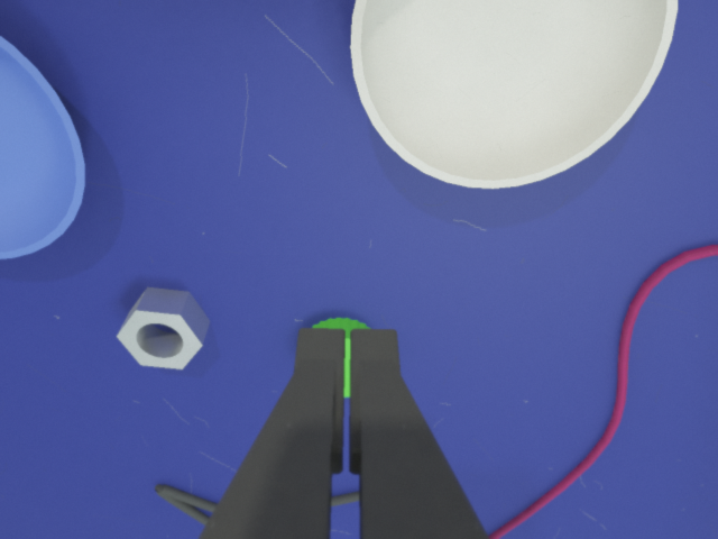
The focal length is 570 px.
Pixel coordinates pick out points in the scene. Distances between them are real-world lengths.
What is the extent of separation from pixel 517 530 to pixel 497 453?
82mm

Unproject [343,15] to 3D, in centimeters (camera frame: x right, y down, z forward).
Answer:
(-0.5, -8.5, 19.1)

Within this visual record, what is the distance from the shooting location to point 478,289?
257 mm

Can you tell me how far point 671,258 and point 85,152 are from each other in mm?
246

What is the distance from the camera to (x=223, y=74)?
202 mm

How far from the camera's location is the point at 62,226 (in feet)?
0.699

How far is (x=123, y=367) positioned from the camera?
11.14 inches

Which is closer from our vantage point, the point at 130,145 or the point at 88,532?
the point at 130,145

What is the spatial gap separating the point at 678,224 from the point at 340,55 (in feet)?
0.512

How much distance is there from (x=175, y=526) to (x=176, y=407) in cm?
11.2

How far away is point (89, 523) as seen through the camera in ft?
1.180

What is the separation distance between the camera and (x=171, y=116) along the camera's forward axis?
21.0 cm

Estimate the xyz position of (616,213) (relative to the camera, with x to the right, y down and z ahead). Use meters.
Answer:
(0.107, -0.023, 0.235)

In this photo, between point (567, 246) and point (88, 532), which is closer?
point (567, 246)

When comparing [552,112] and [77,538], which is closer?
[552,112]

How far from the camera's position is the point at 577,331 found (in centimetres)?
27.2

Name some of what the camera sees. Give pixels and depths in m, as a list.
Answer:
- nut [158, 340]: 0.264 m
- bowl [505, 80]: 0.200 m

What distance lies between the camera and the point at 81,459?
32.4 centimetres
